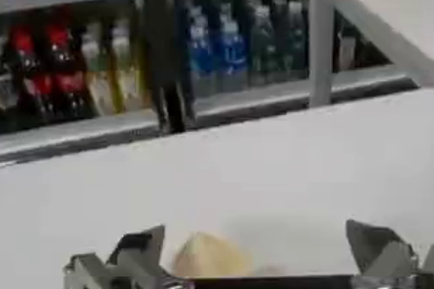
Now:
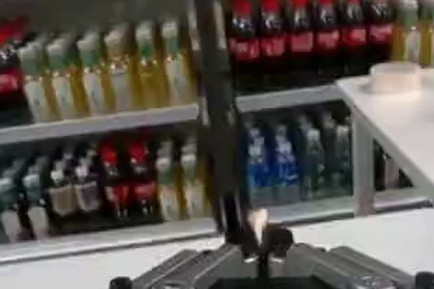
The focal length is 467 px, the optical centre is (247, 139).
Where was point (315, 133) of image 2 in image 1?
[264, 11]
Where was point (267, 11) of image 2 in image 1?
out of view
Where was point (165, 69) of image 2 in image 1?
out of view
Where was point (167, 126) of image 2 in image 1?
[92, 5]
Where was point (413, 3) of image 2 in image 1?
out of view
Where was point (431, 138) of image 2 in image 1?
[417, 5]
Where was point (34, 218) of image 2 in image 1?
out of view
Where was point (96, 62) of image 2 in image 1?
out of view
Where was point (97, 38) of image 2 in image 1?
out of view
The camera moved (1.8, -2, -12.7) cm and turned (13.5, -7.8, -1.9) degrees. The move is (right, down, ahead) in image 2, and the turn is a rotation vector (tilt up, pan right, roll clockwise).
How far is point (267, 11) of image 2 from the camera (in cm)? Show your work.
In image 1: out of view, so can't triangulate
Depth ≈ 117.8 cm
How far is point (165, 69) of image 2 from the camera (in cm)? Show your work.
In image 1: out of view, so can't triangulate
Depth ≈ 119.2 cm
